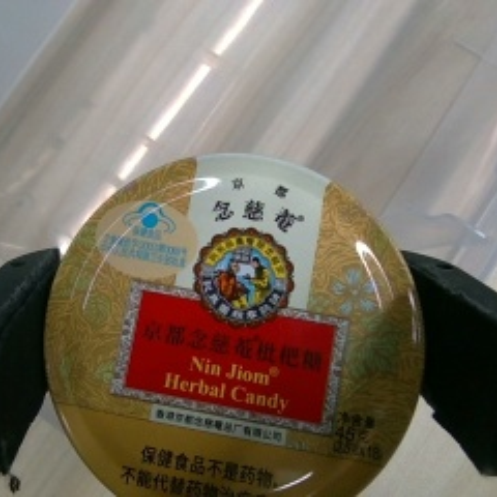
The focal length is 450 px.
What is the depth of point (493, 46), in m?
0.220
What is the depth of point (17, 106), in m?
0.225
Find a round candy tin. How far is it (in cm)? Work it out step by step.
Position in the image: (235, 328)
Endpoints: (48, 325), (419, 325)
Size in pixels = 419 - 48 = 371 px
Real size: about 6.5 cm
Distance from the camera = focal length * real size / size in pixels = 450 * 6.5 / 371 = 7.9 cm
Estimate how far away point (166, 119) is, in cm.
22.2
